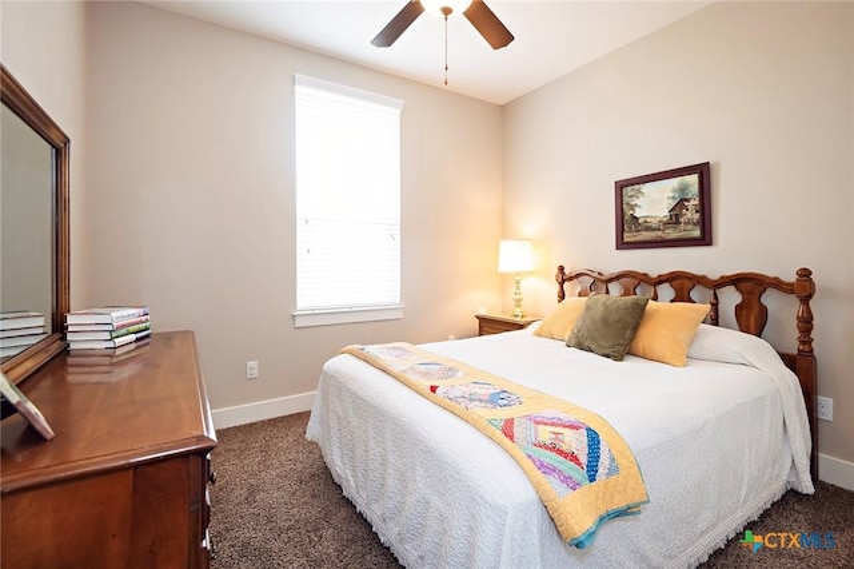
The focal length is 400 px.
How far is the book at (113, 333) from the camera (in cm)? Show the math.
Edges: (67, 339), (149, 328)
Physical size: about 33.4 cm
Apparent size = sqrt((149 - 67)^2 + (339 - 328)^2) = 83 px
Depth = focal length * physical size / apparent size = 400 * 33.4 / 83 = 161.0 cm
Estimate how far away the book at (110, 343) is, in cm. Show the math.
Edges: (68, 347), (150, 334)
Physical size: about 33.4 cm
Apparent size = sqrt((150 - 68)^2 + (347 - 334)^2) = 83 px
Depth = focal length * physical size / apparent size = 400 * 33.4 / 83 = 161.0 cm
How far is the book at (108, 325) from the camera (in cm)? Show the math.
Edges: (67, 330), (149, 320)
Physical size: about 33.6 cm
Apparent size = sqrt((149 - 67)^2 + (330 - 320)^2) = 83 px
Depth = focal length * physical size / apparent size = 400 * 33.6 / 83 = 161.9 cm
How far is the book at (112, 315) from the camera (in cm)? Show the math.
Edges: (65, 316), (149, 313)
Physical size: about 33.8 cm
Apparent size = sqrt((149 - 65)^2 + (316 - 313)^2) = 84 px
Depth = focal length * physical size / apparent size = 400 * 33.8 / 84 = 161.0 cm
